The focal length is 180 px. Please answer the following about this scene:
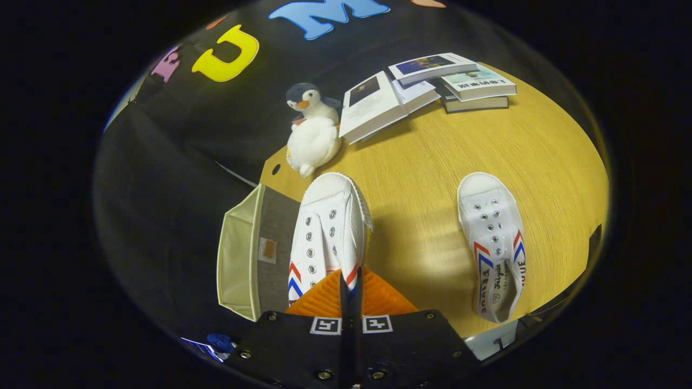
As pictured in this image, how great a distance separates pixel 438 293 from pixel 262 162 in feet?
3.43

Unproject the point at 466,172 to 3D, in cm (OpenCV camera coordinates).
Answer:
(19.9, -5.7, 25.5)

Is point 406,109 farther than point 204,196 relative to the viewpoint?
No

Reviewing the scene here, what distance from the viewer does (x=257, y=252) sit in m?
0.22

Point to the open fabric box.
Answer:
(246, 254)

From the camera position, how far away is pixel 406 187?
313 mm

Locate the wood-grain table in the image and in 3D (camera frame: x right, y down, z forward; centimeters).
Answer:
[421,162], at (13.6, -8.6, 31.4)

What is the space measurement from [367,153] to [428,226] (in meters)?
0.24

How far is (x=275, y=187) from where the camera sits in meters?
0.63

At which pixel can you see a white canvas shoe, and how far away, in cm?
(328, 232), 14.7 cm

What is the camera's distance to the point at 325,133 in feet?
1.32

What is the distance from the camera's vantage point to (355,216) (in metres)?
0.14

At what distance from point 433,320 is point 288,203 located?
30.7 centimetres

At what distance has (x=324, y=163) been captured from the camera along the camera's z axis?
1.494 feet

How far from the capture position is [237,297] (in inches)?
11.09

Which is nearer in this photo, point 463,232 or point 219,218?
point 463,232

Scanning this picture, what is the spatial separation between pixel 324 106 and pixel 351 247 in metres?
0.49

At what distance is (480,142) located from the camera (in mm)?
253

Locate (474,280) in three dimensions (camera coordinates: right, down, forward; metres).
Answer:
(0.179, 0.131, 0.186)

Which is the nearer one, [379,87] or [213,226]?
[379,87]
